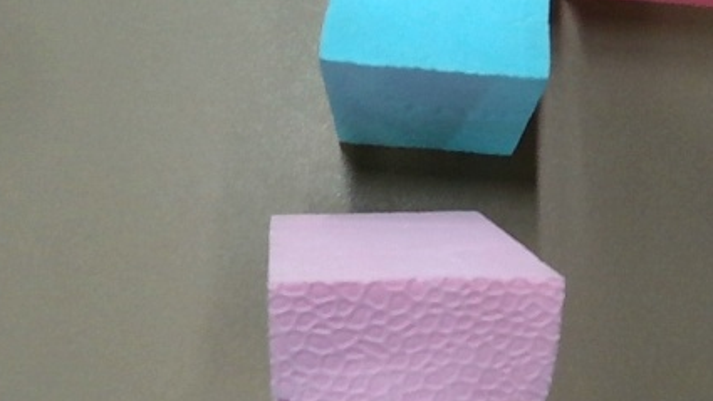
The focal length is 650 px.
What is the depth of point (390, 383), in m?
0.130
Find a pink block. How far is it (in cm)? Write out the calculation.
Position in the image: (416, 322)
Edge pixels: (271, 387), (548, 382)
Size in pixels = √((548 - 271)² + (387 - 382)²) = 277 px
True size ≈ 5.7 cm
Depth = focal length · true size / size in pixels = 650 · 5.7 / 277 = 13.4 cm
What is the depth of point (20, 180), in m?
0.209
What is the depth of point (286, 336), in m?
0.122
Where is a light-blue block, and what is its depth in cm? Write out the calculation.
Position in the image: (435, 31)
Edge pixels: (331, 0), (547, 19)
Size in pixels = √((547 - 331)² + (19 - 0)²) = 217 px
True size ≈ 5.6 cm
Depth = focal length · true size / size in pixels = 650 · 5.6 / 217 = 16.8 cm
